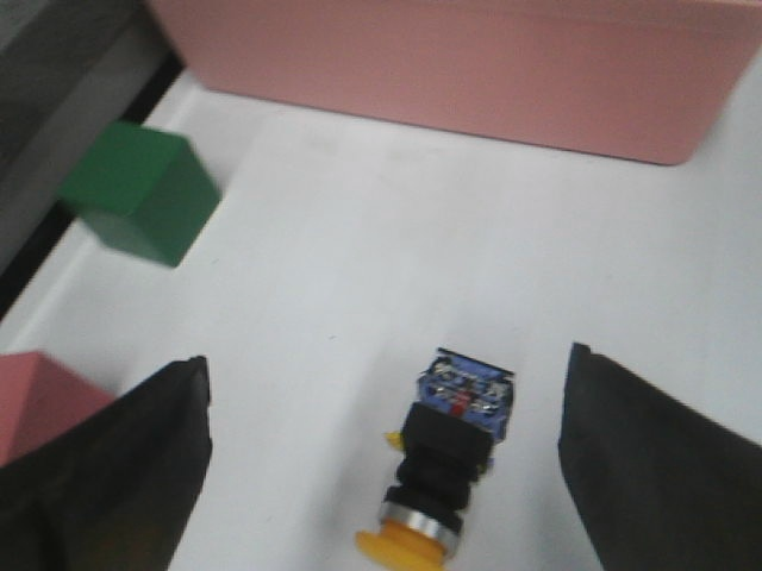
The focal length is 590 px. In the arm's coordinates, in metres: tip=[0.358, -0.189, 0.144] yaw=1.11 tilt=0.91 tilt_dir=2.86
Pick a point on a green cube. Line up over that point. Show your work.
Green cube: at (141, 189)
Where the gripper would land: (432, 504)
Gap right in the image ≈ -0.126 m
Gap up in the image ≈ 0.133 m
Image right, in the arm's axes = (cos(yaw), sin(yaw)) = (cos(1.11), sin(1.11)) = (0.445, 0.896)
Image up, in the arm's axes = (-sin(yaw), cos(yaw)) = (-0.896, 0.445)
Move = gap right · image right + gap up · image up = -0.126 · (0.445, 0.896) + 0.133 · (-0.896, 0.445) = (-0.175, -0.054) m
Goal = tip + move = (0.358, -0.189) + (-0.175, -0.054) = (0.183, -0.243) m
Distance to move = √((-0.175)² + (-0.054)²) = 0.183 m
Lined up before the move (within 0.02 m)? 0.183 ≥ 0.02, so no
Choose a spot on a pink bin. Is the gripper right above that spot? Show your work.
Pink bin: at (620, 77)
Where the gripper would land: (432, 504)
Gap right in the image ≈ 0.085 m
Gap up in the image ≈ 0.159 m
Image right, in the arm's axes = (cos(yaw), sin(yaw)) = (cos(1.11), sin(1.11)) = (0.445, 0.896)
Image up, in the arm's axes = (-sin(yaw), cos(yaw)) = (-0.896, 0.445)
Move = gap right · image right + gap up · image up = 0.085 · (0.445, 0.896) + 0.159 · (-0.896, 0.445) = (-0.105, 0.147) m
Goal = tip + move = (0.358, -0.189) + (-0.105, 0.147) = (0.253, -0.042) m
Distance to move = √((-0.105)² + 0.147²) = 0.181 m
Lined up (within 0.02 m)? 0.181 ≥ 0.02, so no
